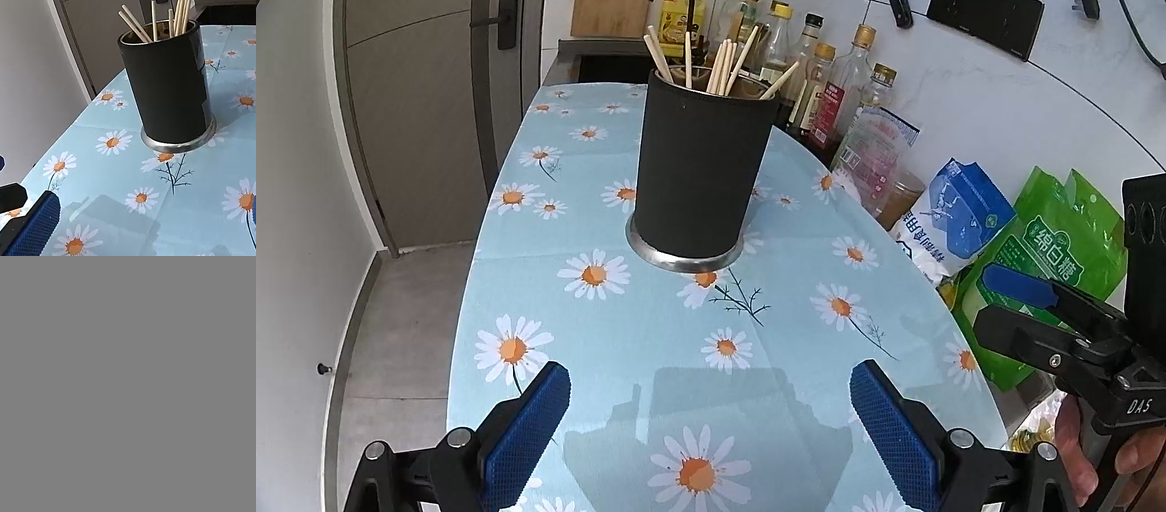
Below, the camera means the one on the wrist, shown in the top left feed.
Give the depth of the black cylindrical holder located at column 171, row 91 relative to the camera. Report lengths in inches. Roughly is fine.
Looks like 11 inches.

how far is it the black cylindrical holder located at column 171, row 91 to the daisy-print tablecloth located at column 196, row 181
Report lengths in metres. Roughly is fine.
Looks like 0.12 metres.

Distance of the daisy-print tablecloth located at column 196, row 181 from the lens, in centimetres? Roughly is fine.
About 28 centimetres.

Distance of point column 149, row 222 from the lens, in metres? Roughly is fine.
0.26 metres, roughly.

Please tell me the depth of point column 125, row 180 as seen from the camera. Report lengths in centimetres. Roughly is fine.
Somewhere near 32 centimetres.

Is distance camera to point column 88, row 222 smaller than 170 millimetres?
Nope

